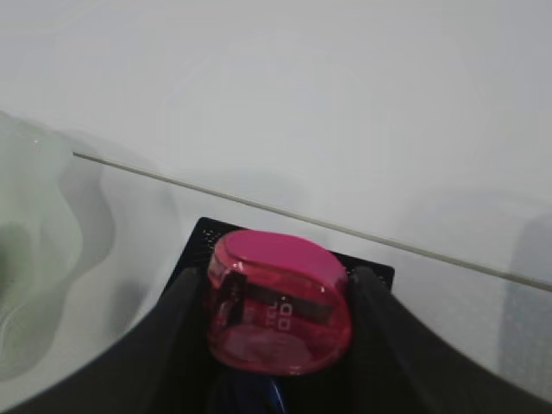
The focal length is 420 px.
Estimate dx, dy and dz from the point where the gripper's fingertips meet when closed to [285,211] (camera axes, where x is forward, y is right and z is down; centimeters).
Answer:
(16.3, 0.6, -1.1)

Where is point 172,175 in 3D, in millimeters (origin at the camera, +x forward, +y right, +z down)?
(304, -76, -11)

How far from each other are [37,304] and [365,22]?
0.351m

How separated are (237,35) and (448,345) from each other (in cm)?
36.5

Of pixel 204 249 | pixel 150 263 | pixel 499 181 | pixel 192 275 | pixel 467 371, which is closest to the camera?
pixel 467 371

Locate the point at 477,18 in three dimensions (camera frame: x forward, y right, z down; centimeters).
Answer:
(40.3, 18.8, -16.2)

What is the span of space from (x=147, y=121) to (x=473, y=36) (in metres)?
0.298

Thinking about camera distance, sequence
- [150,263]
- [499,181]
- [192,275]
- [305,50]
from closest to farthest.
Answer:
[192,275]
[150,263]
[499,181]
[305,50]

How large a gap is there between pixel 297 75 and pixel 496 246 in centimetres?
20.3

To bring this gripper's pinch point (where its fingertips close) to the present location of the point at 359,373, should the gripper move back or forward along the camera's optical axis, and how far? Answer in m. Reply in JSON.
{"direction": "back", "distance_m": 0.020}

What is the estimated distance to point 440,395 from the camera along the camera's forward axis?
2.48 inches

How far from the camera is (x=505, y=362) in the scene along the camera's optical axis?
0.742 ft

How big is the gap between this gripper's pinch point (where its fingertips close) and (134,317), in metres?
0.154

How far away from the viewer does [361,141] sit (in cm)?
31.8

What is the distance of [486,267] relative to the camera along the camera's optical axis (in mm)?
259

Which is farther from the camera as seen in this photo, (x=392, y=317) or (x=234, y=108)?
(x=234, y=108)

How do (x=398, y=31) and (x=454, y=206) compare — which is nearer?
(x=454, y=206)

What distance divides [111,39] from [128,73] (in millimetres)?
54

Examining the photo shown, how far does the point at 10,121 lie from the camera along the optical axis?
0.266 m

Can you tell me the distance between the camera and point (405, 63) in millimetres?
368

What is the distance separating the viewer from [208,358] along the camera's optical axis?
0.364ft

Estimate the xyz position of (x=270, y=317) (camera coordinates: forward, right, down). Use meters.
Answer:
(0.105, -0.002, 0.031)

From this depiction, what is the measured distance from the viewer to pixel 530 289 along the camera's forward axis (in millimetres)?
250

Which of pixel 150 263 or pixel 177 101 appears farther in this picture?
pixel 177 101

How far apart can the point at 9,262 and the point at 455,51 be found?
380 mm

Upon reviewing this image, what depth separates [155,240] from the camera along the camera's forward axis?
0.273m

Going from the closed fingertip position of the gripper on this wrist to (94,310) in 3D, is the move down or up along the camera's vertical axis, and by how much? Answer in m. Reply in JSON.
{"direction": "down", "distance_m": 0.044}
